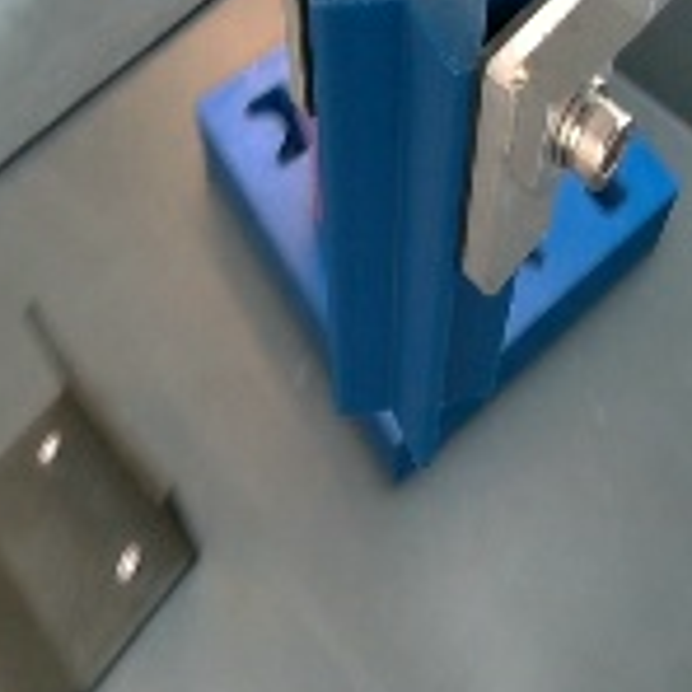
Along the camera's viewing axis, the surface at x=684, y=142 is 530 millimeters out.
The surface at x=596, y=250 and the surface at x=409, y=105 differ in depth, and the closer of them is the surface at x=409, y=105.
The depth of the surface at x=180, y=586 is 417 millimeters.
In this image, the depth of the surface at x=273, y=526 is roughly 428 millimeters.
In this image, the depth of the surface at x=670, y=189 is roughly 452 millimeters.
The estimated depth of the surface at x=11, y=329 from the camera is 483 millimeters.
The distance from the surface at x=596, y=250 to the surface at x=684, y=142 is 155 millimeters.
